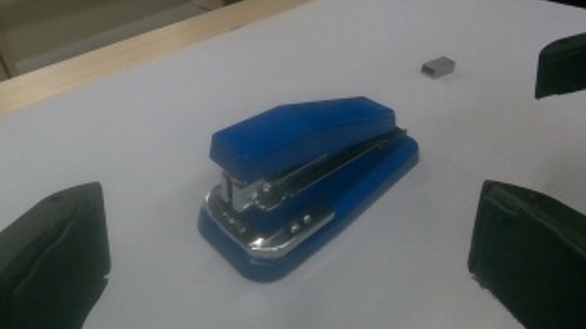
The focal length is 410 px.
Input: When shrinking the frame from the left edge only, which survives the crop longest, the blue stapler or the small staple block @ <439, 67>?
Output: the small staple block
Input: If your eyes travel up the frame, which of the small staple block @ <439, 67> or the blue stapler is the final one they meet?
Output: the small staple block
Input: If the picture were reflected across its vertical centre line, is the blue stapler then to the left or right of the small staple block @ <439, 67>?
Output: right
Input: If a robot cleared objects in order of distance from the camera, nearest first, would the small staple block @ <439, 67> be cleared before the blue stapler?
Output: no
